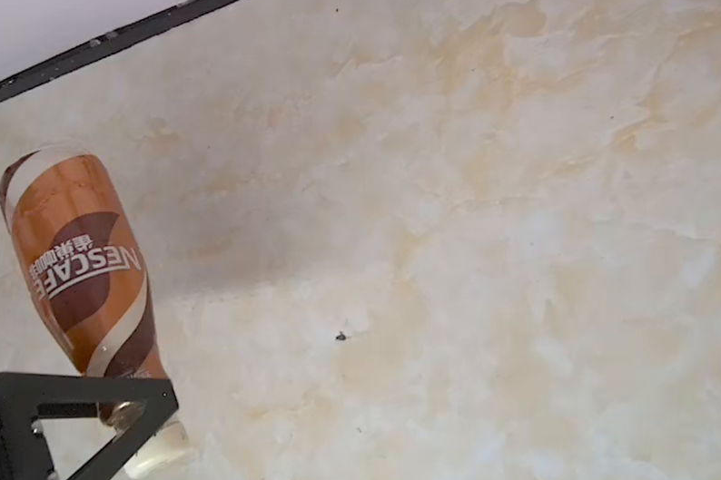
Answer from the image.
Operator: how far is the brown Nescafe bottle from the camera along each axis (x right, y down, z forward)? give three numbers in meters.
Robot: (-0.120, 0.010, 0.303)
